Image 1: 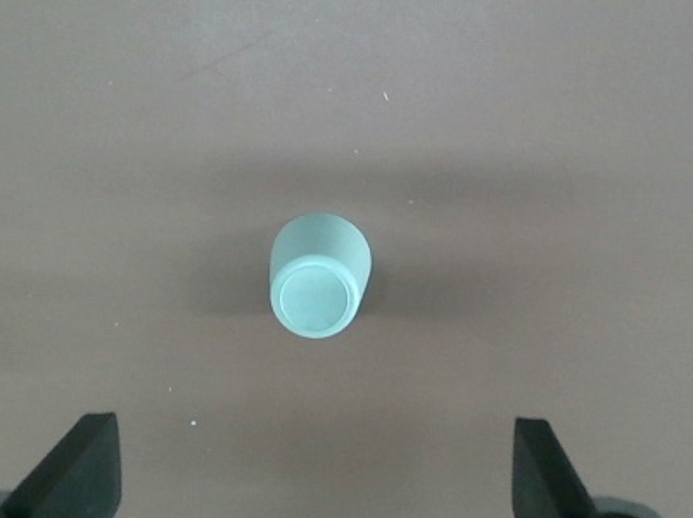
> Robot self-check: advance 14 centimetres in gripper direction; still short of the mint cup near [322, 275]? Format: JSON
{"answer": true}
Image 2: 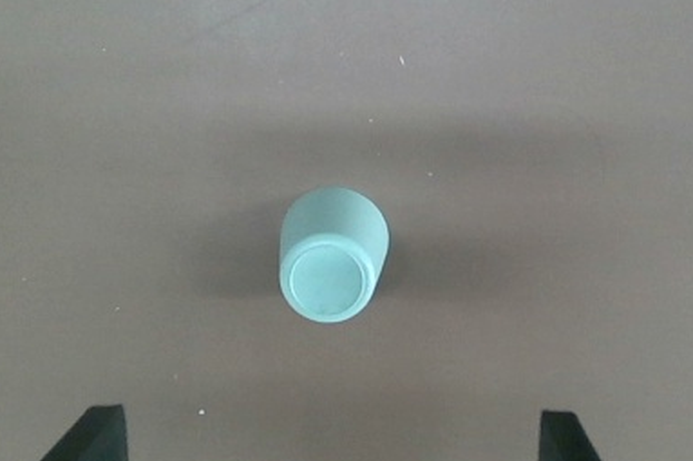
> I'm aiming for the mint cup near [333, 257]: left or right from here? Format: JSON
{"answer": "left"}
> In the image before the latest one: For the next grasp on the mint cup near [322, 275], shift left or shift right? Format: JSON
{"answer": "left"}
